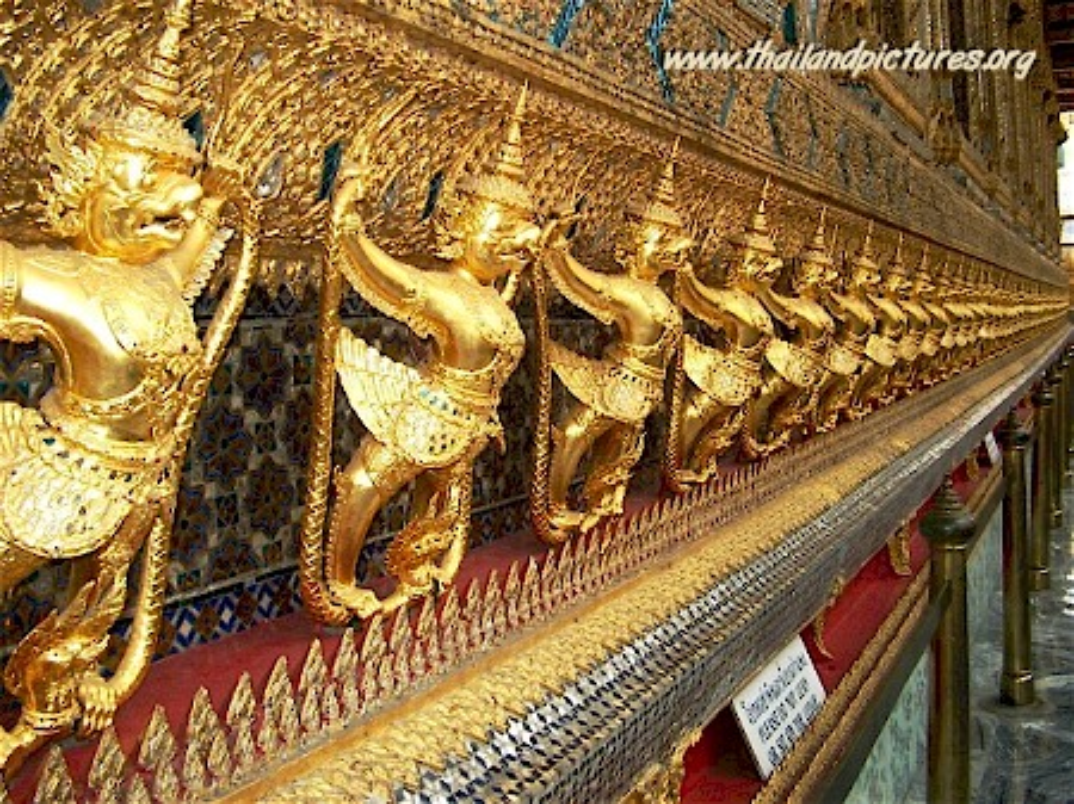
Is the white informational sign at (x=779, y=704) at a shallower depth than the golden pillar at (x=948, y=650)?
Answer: yes
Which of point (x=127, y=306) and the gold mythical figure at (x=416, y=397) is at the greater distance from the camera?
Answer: gold mythical figure at (x=416, y=397)
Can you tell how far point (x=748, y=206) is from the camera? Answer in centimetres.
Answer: 371
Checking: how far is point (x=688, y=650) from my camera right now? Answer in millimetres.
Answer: 2721
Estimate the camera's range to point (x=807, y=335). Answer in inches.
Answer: 156
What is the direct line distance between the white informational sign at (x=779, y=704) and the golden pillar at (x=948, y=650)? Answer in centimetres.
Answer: 86
